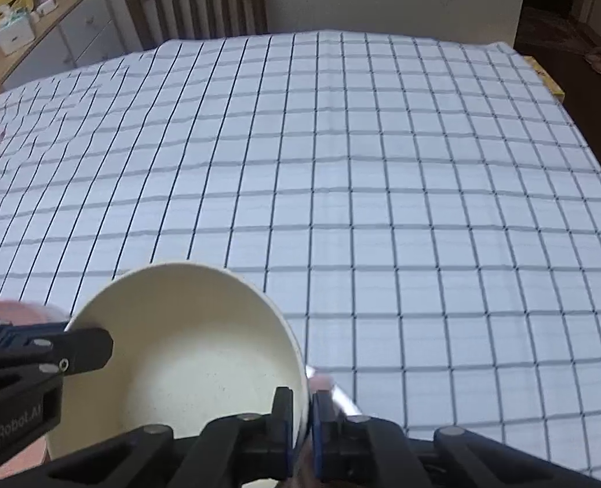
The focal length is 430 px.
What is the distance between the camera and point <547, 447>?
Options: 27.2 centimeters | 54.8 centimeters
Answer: 27.2 centimeters
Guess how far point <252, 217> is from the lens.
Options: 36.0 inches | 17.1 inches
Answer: 17.1 inches
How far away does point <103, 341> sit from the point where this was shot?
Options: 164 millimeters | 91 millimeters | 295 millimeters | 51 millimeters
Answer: 164 millimeters
